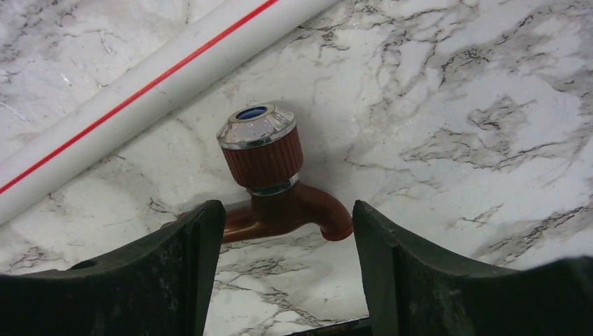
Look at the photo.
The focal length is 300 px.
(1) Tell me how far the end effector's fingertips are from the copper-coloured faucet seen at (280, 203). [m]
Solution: Looks like 0.006 m.
